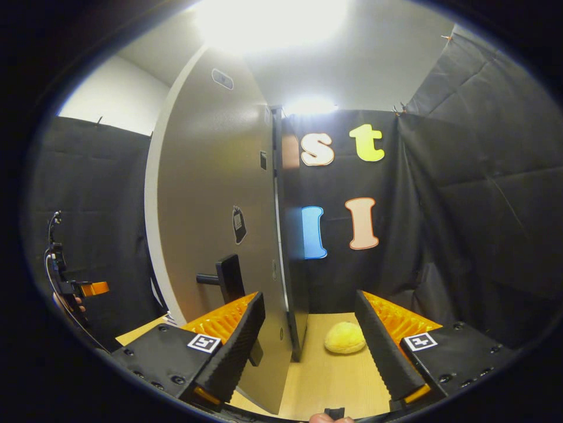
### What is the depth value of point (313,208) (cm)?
around 95.8 cm

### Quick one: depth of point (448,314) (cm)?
around 44.7 cm

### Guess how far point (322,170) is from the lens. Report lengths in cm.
around 98.8 cm

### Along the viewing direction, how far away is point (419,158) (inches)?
around 28.5 in

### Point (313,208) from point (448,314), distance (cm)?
around 91.9 cm

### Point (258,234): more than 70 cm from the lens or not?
nope

